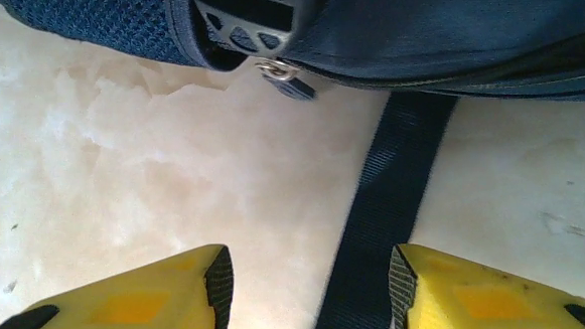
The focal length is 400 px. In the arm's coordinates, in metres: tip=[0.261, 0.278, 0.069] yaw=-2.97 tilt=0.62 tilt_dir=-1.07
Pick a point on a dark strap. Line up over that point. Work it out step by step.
Dark strap: at (390, 182)
Spot straight below the gripper: (346, 227)
Offset right in the image ≈ 0.016 m
Offset up in the image ≈ 0.017 m
Image right, in the arm's axes = (cos(yaw), sin(yaw)) = (cos(-2.97), sin(-2.97)) = (-0.985, -0.171)
Image up, in the arm's axes = (-sin(yaw), cos(yaw)) = (0.171, -0.985)
Move = offset right × image right + offset up × image up = 0.016 × (-0.985, -0.171) + 0.017 × (0.171, -0.985) = (-0.013, -0.019) m
Target = tip + move = (0.261, 0.278) + (-0.013, -0.019) = (0.248, 0.259) m
Distance to move = √((-0.013)² + (-0.019)²) = 0.023 m
Already lined up (within 0.02 m)? 0.023 ≥ 0.02, so no
